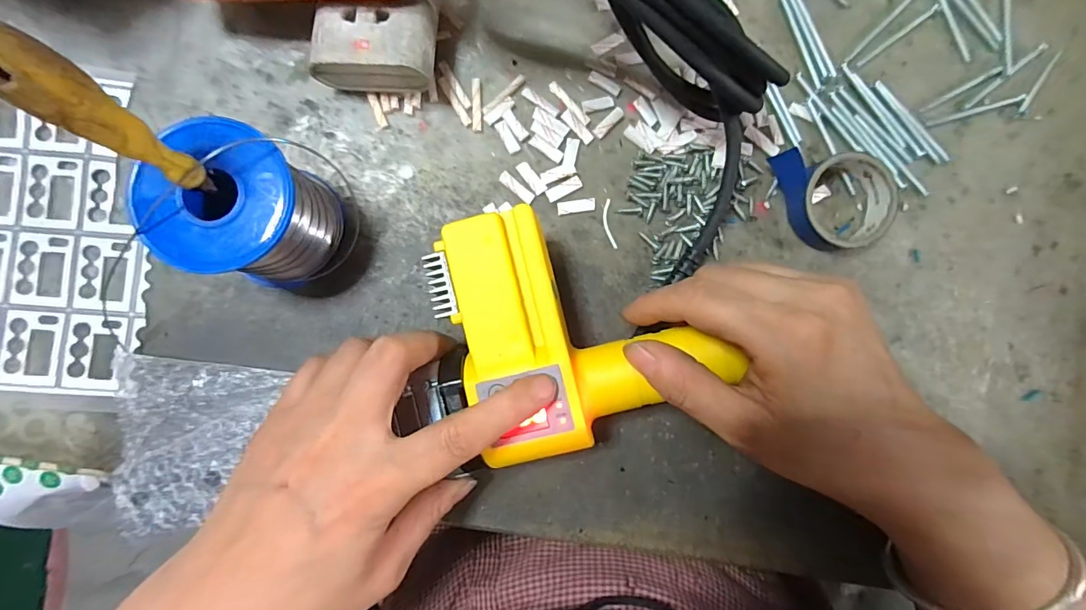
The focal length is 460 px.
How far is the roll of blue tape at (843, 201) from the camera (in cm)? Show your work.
Opposite edges: (779, 190), (898, 190)
Physical span: about 6.7 cm
Apparent span = 898 - 779 = 119 px
Distance from the camera = focal length * physical span / apparent span = 460 * 6.7 / 119 = 25.9 cm
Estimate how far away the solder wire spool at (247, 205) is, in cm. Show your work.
Opposite edges: (128, 206), (346, 206)
Physical span: about 10.4 cm
Apparent span = 346 - 128 = 218 px
Distance from the camera = focal length * physical span / apparent span = 460 * 10.4 / 218 = 21.9 cm
